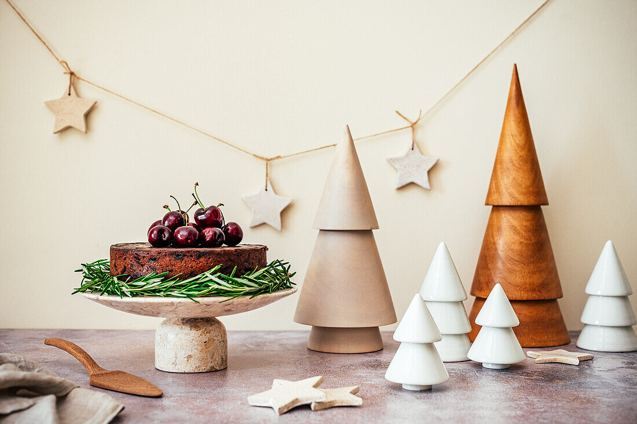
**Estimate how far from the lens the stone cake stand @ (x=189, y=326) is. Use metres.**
0.866 metres

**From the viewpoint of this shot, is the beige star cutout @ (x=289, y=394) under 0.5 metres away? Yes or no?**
No

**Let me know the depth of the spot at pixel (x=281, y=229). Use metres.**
1.103 metres

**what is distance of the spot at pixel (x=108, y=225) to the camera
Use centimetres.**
110.8 centimetres

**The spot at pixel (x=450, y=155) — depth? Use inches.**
43.6 inches

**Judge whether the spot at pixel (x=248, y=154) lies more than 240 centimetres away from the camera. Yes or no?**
No

